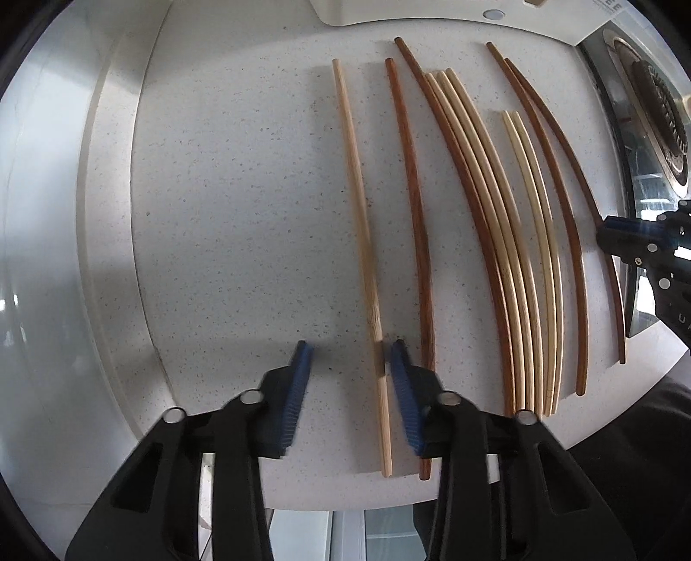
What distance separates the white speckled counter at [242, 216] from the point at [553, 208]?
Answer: roughly 17.4 centimeters
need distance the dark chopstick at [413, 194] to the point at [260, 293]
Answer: Approximately 8.9 centimeters.
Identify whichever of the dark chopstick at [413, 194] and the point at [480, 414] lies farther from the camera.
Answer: The dark chopstick at [413, 194] is the farther one.
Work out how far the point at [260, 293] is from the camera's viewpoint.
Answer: Its depth is about 13.0 centimeters.
